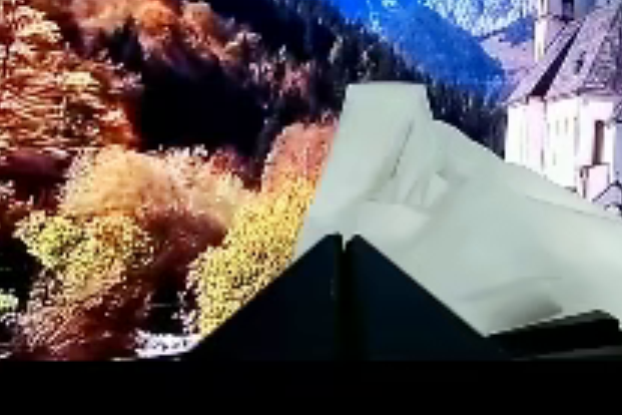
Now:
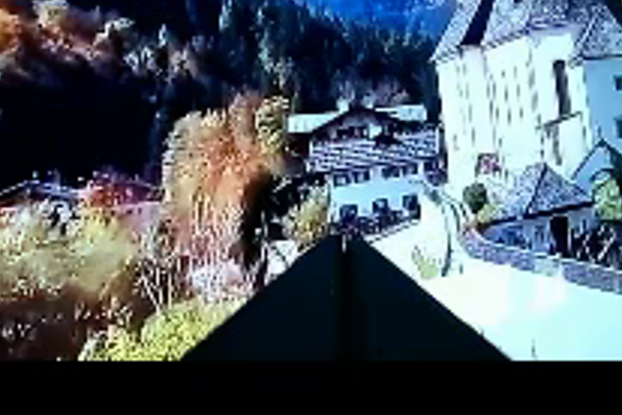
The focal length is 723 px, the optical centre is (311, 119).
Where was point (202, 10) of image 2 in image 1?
[318, 40]
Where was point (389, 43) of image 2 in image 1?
[468, 104]
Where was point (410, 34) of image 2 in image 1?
[486, 103]
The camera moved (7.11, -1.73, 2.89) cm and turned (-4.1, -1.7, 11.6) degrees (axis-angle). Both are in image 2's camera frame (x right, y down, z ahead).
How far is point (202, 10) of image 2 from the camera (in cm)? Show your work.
In image 1: (318, 40)
Lens distortion: small
With the camera's turn undone = (318, 40) rotated by (4.1, 1.7, -11.6) degrees = (318, -15)
Disparity in x = 318 - 202 = 116 px
Pixels from centre = 318 - 311 = 7 px
Depth = (focal length * move right - pixels from centre * move ahead) / disparity = (723 * 7.11 - 7 * 2.89) / 116 = (5140.53 - 20.23) / 116 = 5120.3 / 116 = 44.1 cm
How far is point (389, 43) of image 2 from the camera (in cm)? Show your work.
In image 1: (468, 104)
Lens distortion: small
With the camera's turn undone = (468, 104) rotated by (4.1, 1.7, -11.6) degrees = (480, 18)
Disparity in x = 480 - 389 = 91 px
Pixels from centre = 480 - 311 = 169 px
Depth = (focal length * move right - pixels from centre * move ahead) / disparity = (723 * 7.11 - 169 * 2.89) / 91 = (5140.53 - 488.41) / 91 = 4652.12 / 91 = 51.1 cm
